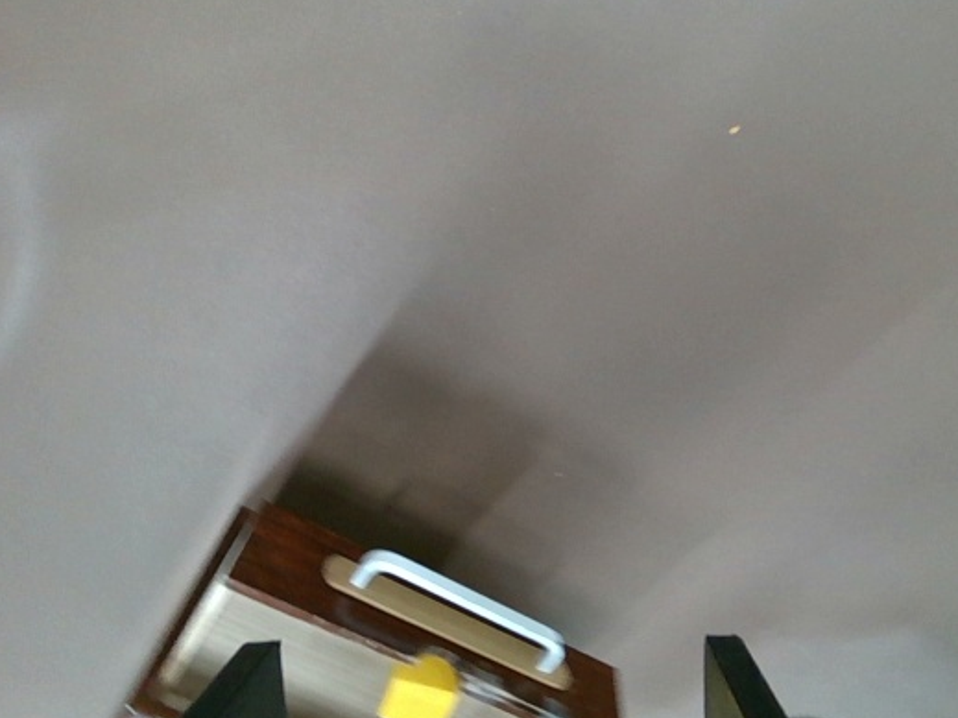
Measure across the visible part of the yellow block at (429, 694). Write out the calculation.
True span: about 5.4 cm
Edge pixels: (389, 679), (455, 704)
Apparent span = sqrt((455 - 389)^2 + (704 - 679)^2) = 71 px
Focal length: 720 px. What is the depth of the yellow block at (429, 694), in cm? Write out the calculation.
Distance = focal length * true span / apparent span = 720 * 5.4 / 71 = 54.8 cm
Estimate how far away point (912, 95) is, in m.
0.46
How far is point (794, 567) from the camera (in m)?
0.69
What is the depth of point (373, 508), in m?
0.66
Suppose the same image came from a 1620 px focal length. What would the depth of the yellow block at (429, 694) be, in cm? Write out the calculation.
Distance = focal length * true span / apparent span = 1620 * 5.4 / 71 = 123.2 cm
